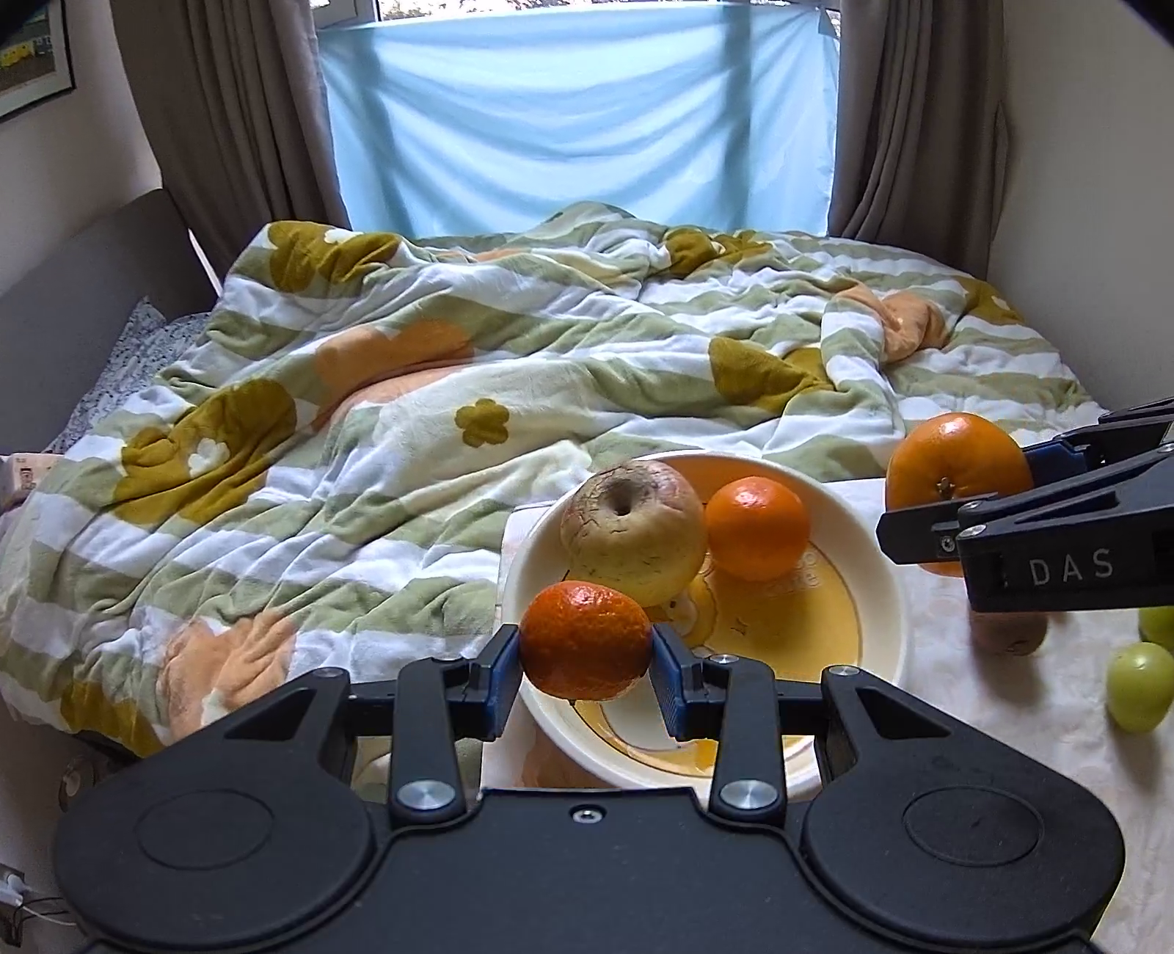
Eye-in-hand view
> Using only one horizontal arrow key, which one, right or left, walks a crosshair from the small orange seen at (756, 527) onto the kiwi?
Right
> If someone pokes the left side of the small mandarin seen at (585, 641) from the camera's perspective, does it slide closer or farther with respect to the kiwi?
Closer
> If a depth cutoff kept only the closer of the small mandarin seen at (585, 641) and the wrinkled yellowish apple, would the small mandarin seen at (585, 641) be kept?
Yes
